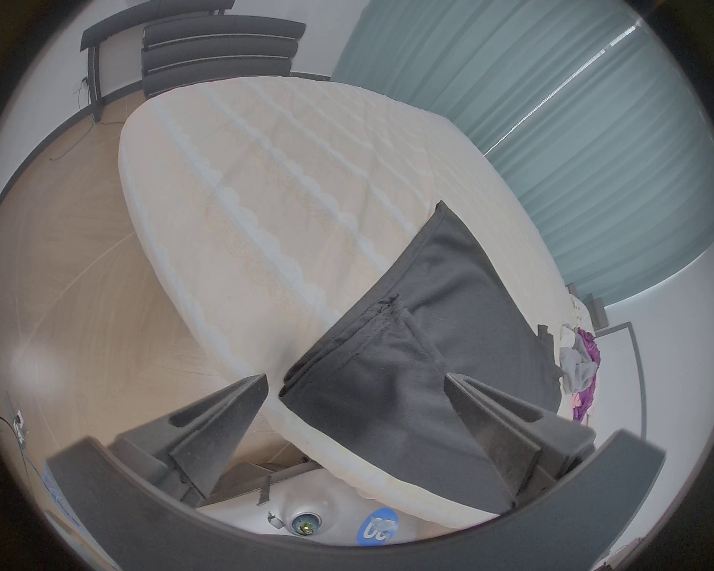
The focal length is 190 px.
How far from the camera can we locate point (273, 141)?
0.183 metres

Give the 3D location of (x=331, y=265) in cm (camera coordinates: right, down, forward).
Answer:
(-2.1, -1.7, 16.2)

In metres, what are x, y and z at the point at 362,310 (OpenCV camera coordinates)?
(0.005, 0.021, 0.159)

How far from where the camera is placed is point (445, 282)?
21.9 centimetres

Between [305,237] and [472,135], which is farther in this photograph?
[472,135]

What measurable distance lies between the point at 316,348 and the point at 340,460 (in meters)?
0.092

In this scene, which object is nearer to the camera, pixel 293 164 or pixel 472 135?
pixel 293 164

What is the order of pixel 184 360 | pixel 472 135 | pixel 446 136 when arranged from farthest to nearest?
pixel 472 135 > pixel 446 136 > pixel 184 360

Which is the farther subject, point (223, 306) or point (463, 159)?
point (463, 159)

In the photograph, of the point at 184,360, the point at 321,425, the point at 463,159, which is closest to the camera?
the point at 321,425

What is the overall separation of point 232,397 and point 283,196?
163 mm

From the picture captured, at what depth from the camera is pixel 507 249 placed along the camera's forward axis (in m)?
0.392

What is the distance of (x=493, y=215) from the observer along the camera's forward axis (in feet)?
1.433

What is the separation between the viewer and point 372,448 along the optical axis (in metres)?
0.120

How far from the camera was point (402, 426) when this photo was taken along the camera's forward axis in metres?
0.134

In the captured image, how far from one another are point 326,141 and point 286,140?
59 mm

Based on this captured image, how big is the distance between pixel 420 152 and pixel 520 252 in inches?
16.08

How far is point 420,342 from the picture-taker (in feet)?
0.560

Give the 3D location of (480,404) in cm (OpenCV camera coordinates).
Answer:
(5.0, 4.8, 6.1)

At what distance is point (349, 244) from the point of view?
0.583 ft

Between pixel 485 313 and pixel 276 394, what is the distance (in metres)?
0.269

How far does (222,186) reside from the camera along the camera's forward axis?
139 mm

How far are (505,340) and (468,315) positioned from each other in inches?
4.15
